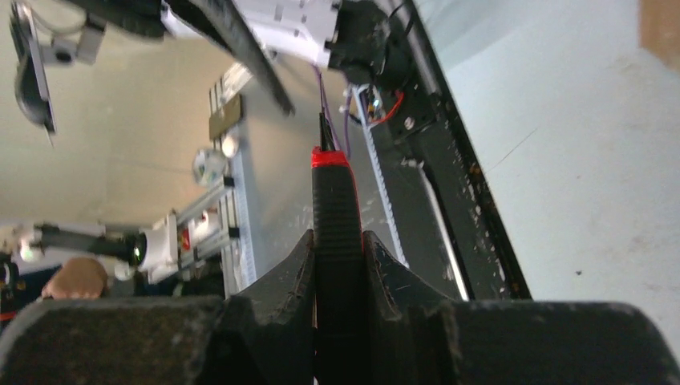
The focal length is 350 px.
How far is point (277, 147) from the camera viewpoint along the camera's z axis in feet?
2.342

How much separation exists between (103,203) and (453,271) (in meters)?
1.719

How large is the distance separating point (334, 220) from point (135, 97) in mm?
1773

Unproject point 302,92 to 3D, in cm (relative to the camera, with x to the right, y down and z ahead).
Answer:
(-7.9, -19.8, 68.1)

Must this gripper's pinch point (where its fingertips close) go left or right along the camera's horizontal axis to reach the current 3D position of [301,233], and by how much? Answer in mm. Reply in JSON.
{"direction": "left", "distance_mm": 75}

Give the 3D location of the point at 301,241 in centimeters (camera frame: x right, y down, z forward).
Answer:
(-1.5, 1.7, 12.4)

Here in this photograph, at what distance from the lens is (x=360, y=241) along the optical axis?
115 mm

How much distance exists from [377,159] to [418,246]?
0.149 meters

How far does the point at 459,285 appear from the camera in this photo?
1.381 feet

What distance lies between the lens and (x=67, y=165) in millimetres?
1404

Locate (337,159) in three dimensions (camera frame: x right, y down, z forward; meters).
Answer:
(-0.002, -0.012, 0.123)

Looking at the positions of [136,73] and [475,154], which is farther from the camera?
[136,73]

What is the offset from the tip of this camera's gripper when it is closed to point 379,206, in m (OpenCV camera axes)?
(0.056, 0.002, 0.367)

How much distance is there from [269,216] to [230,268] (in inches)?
6.64

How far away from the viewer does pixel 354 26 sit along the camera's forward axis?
0.412 m

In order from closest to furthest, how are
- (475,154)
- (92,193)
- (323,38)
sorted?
1. (323,38)
2. (475,154)
3. (92,193)

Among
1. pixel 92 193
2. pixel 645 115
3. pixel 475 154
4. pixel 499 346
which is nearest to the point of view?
pixel 499 346

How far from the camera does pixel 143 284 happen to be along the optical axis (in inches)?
37.22

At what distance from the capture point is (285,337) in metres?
0.053

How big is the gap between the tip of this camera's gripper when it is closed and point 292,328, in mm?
93

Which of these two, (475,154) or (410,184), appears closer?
(475,154)

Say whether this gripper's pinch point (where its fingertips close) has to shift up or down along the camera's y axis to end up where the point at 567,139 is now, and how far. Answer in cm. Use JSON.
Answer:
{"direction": "up", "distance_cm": 7.5}

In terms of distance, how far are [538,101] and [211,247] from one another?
0.725 metres

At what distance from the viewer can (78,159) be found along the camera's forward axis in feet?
4.660

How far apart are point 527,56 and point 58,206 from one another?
1.823 meters

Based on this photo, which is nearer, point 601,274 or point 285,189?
point 601,274

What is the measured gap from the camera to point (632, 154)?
32.8 cm
